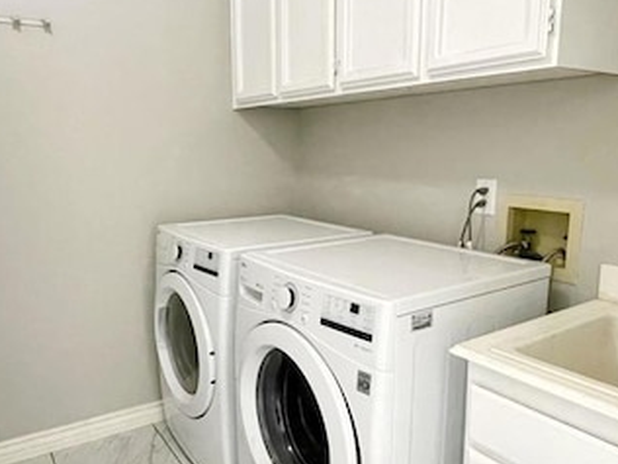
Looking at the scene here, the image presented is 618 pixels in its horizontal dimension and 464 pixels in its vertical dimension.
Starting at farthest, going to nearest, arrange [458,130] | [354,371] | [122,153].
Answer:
[122,153]
[458,130]
[354,371]

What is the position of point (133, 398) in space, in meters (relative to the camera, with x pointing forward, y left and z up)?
(2.52, 0.80, -0.77)

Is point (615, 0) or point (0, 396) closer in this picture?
point (615, 0)

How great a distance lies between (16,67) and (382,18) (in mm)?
1375

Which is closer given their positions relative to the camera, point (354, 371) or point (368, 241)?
point (354, 371)

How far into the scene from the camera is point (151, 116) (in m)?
2.43

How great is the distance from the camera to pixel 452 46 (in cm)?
152

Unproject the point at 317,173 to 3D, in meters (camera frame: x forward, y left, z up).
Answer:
(2.71, -0.05, 0.27)

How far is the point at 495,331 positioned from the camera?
1343mm

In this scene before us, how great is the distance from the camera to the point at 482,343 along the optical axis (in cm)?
117

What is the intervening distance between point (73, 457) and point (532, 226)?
202 centimetres

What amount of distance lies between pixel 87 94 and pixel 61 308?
34.5 inches

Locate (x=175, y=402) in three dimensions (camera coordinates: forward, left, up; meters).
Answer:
(2.24, 0.55, -0.70)

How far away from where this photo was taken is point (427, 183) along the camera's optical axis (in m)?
2.09

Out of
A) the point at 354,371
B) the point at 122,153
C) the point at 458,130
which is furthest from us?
the point at 122,153

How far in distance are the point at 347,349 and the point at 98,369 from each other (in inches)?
61.7

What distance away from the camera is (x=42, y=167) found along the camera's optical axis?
2213mm

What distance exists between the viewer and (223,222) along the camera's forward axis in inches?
97.4

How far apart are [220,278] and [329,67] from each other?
2.69 ft

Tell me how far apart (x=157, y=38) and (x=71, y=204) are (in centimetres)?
79

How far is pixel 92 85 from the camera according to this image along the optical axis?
90.2 inches

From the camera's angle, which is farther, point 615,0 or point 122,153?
point 122,153

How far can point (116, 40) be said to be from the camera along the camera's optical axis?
91.7 inches
